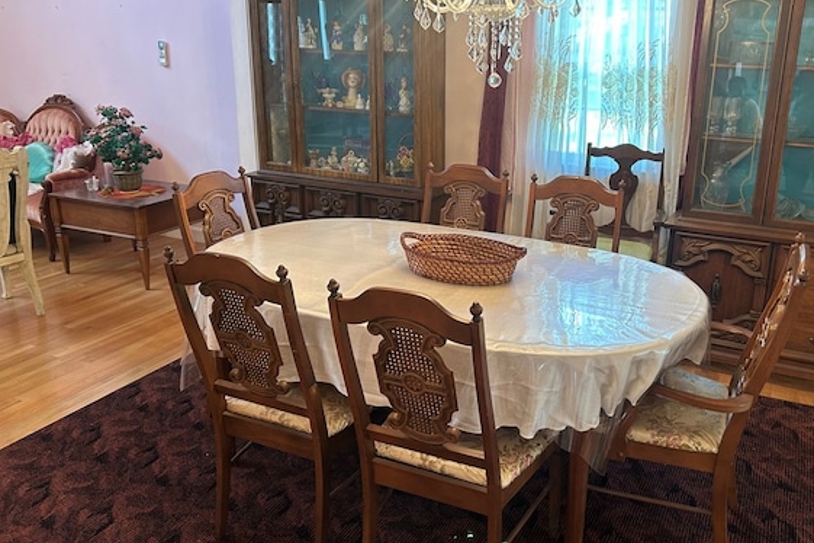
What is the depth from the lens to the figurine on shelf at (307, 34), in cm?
420.3
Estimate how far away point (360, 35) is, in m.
4.066
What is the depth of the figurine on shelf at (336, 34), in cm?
414.8
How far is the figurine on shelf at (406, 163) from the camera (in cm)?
410.5
